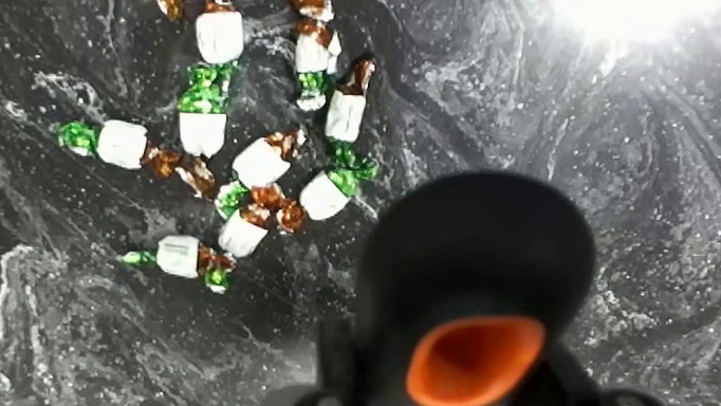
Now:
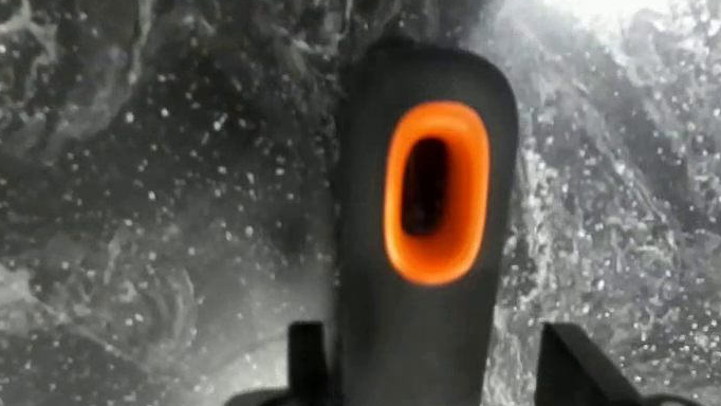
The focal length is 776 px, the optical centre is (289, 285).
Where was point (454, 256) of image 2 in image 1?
moved
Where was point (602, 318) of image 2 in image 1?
hidden
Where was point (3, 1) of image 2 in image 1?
[165, 97]
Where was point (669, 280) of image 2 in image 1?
hidden
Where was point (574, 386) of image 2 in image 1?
on the gripper
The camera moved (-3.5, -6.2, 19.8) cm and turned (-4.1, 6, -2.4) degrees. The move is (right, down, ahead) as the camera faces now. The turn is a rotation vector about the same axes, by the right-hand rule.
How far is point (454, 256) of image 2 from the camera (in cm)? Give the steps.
Same point in image 1: it moved, so can't triangulate
Depth by eye ≈ 16.1 cm
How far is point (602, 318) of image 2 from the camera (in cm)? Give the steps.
Same point in image 1: hidden, so can't triangulate
Depth by eye ≈ 20.1 cm
